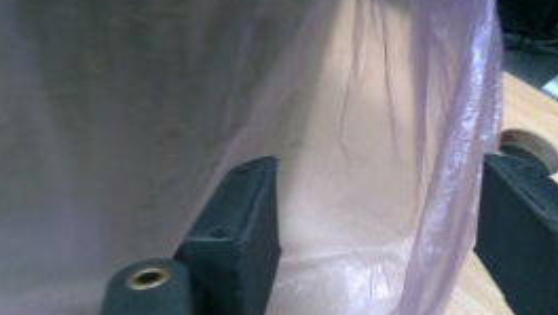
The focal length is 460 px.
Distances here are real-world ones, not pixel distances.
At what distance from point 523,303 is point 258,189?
0.05 m

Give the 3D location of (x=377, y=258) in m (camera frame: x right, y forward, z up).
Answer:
(0.054, 0.247, -0.056)

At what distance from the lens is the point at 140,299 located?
0.06m

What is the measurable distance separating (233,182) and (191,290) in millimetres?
31

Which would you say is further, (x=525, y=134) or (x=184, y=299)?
(x=525, y=134)

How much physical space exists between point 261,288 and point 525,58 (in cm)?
183.6

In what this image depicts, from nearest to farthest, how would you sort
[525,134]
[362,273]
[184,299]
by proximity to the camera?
[184,299] → [362,273] → [525,134]

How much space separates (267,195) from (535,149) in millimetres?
303

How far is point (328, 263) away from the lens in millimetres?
246

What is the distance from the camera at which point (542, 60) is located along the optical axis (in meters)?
1.62

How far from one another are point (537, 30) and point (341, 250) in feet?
5.42

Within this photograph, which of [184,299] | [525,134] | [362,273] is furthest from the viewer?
[525,134]

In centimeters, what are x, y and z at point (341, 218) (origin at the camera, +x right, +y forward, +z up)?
(3.7, 26.8, -3.6)

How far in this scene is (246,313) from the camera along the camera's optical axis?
74mm

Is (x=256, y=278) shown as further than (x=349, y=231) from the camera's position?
No

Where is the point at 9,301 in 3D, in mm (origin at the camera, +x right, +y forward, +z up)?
(-128, 238, -69)

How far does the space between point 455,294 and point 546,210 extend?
0.18 meters

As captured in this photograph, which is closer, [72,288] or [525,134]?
[72,288]

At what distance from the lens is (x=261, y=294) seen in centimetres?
8.4

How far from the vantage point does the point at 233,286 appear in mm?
72

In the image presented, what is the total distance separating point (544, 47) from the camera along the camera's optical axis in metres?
1.67

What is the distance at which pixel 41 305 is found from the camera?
0.24 metres

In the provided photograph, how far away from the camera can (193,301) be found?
6.6 cm
